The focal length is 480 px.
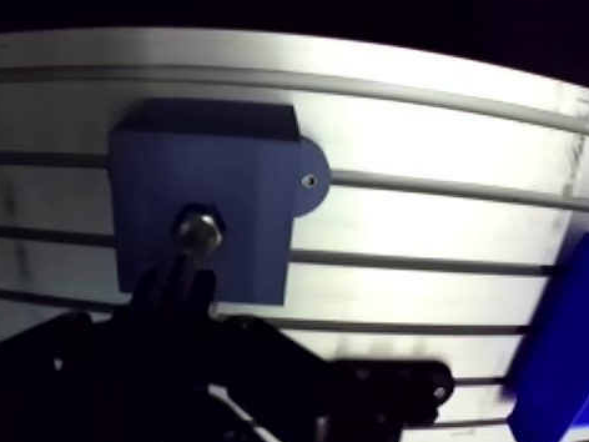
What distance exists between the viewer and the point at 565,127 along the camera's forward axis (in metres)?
0.257

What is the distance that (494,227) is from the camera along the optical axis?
0.276 m

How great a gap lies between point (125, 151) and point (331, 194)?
0.122 meters

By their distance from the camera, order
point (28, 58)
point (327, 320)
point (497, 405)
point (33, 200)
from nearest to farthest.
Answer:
point (28, 58) → point (33, 200) → point (327, 320) → point (497, 405)

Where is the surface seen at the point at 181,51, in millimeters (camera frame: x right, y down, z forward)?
(-56, -86, 227)

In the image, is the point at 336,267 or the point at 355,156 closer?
the point at 355,156

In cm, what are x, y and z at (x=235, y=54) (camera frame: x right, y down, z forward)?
(-2.9, -8.4, 22.9)

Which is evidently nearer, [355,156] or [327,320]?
[355,156]

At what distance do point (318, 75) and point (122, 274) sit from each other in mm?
136

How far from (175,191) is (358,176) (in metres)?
0.115

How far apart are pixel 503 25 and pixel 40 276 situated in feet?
3.491

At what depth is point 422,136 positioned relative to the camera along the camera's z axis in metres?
0.251

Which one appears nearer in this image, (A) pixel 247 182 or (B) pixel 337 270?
(A) pixel 247 182

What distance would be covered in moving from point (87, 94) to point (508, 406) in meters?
0.384

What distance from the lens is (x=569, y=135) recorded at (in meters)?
0.252

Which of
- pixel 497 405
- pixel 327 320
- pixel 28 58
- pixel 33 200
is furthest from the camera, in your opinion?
pixel 497 405

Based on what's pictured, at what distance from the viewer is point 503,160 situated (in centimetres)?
25.7

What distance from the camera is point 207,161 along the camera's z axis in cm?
18.1

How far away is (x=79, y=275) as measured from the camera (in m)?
0.280

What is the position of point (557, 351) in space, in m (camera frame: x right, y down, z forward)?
(0.185, 0.090, 0.290)

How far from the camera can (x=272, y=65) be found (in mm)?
232

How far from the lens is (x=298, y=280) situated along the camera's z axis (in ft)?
0.940
